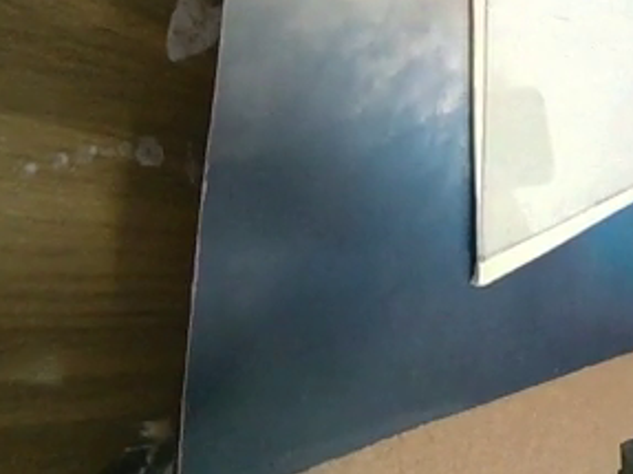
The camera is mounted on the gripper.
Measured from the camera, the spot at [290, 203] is 10.4 cm away.
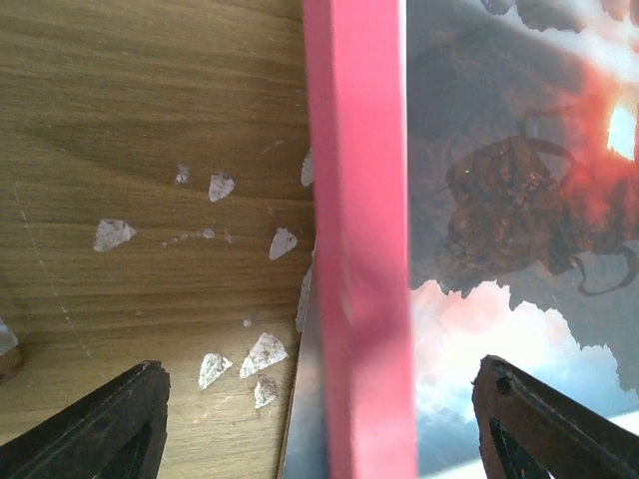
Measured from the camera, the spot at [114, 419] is 7.0 cm away.
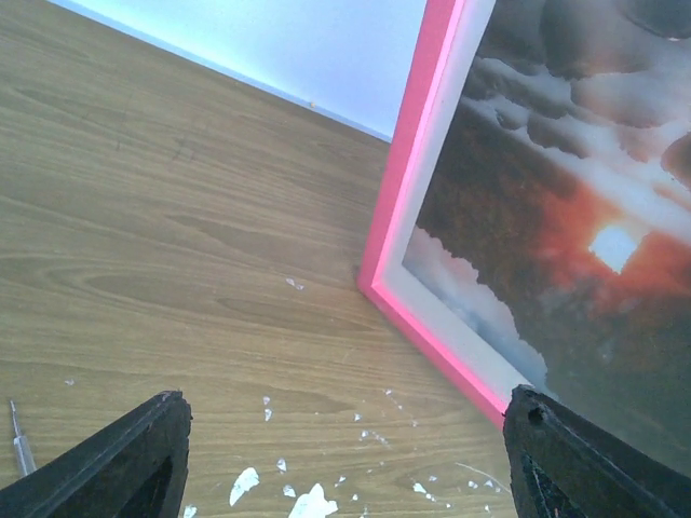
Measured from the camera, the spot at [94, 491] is 6.0 cm away.
